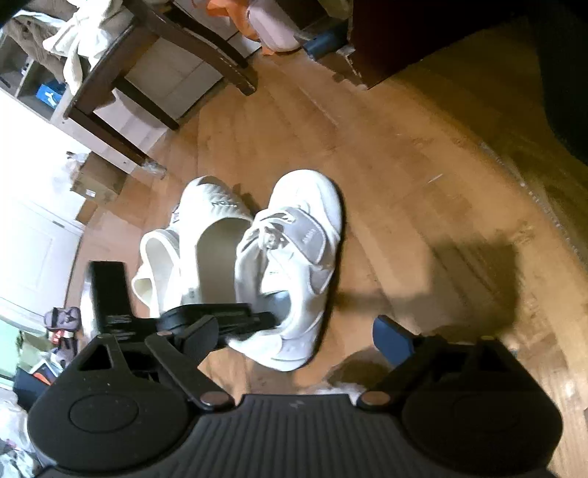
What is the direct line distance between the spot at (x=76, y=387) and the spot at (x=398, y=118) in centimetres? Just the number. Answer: 41.3
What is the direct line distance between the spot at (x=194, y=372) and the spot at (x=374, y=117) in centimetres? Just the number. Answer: 40.0
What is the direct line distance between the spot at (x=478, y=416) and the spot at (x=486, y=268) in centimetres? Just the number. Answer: 21.1
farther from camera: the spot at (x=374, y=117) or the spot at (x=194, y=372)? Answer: spot at (x=374, y=117)
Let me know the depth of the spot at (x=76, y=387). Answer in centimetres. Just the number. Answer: 4.7
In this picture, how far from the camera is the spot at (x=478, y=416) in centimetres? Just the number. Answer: 4.3
